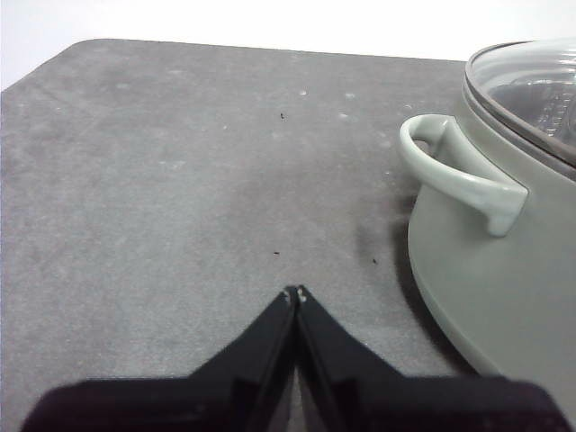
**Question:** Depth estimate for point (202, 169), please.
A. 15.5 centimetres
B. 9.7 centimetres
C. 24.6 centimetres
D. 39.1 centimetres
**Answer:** D.

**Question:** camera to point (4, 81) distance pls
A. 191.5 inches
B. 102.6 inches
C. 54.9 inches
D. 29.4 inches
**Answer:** D.

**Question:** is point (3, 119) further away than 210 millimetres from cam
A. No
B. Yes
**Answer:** B.

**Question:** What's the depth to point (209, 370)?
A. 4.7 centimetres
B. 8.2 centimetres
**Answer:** B.

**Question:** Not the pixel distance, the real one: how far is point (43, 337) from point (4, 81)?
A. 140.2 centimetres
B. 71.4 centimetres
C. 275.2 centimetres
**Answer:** B.

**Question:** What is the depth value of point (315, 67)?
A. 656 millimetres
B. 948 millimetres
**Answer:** A.

